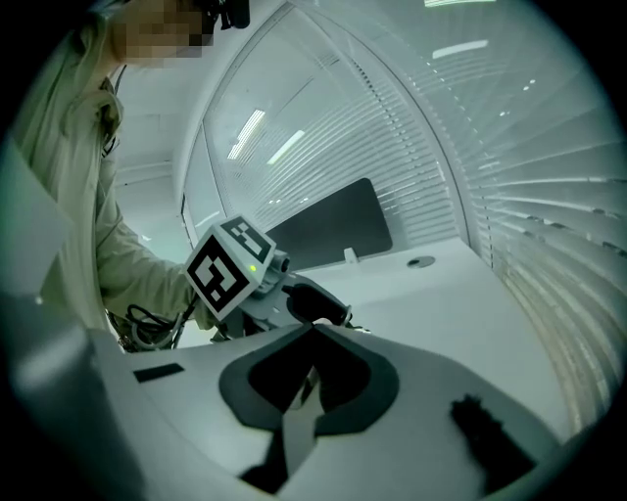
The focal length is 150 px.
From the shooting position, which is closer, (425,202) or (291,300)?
(291,300)

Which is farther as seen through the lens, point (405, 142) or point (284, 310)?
point (405, 142)

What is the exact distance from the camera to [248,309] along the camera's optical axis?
4.71 inches

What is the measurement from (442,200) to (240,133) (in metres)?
1.12

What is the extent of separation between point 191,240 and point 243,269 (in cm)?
323.9

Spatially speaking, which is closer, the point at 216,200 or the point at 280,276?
the point at 280,276

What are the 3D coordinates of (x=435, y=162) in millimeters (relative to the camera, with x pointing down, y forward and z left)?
(-272, 350, -380)

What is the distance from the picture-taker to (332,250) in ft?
1.92

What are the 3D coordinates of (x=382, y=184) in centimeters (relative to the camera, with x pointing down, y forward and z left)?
(-22.3, 46.2, -23.4)

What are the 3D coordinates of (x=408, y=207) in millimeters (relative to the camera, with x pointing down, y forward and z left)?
(-139, 442, -315)

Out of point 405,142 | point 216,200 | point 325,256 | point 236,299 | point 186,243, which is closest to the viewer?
point 236,299

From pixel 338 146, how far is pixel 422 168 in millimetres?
313

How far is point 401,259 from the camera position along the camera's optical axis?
41.0 centimetres

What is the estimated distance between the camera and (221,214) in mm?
1121

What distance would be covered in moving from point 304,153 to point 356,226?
0.40 metres

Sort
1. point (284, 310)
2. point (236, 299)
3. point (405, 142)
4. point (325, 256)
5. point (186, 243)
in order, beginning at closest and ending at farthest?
point (236, 299) → point (284, 310) → point (405, 142) → point (325, 256) → point (186, 243)

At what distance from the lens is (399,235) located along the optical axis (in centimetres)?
47.9

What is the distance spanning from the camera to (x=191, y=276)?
4.50 inches

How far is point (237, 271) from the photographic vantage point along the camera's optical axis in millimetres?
109

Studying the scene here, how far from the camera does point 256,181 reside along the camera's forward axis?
0.79m

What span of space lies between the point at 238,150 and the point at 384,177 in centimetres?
90.6

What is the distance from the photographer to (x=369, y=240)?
48.8cm

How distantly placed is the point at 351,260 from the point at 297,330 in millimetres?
469
